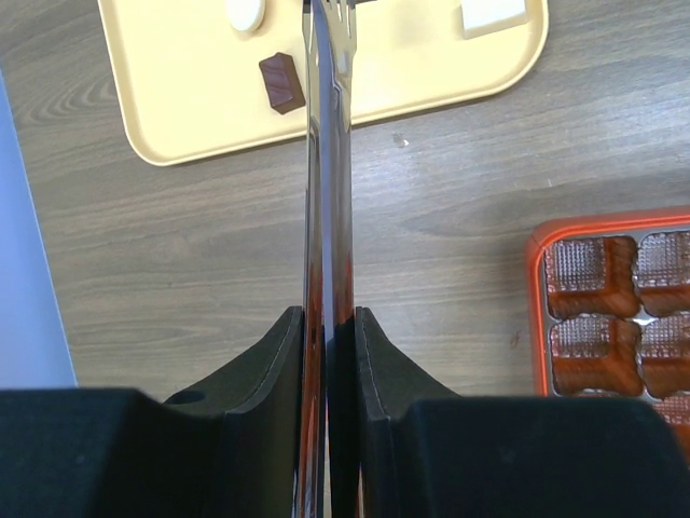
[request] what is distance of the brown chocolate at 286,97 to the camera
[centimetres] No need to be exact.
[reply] Maybe 28 centimetres.
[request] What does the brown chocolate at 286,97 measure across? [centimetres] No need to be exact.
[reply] Just about 2 centimetres.
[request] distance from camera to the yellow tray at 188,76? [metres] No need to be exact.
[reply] Around 0.32 metres.
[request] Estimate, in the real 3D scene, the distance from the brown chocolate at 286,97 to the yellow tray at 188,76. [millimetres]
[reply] 96 millimetres or so.
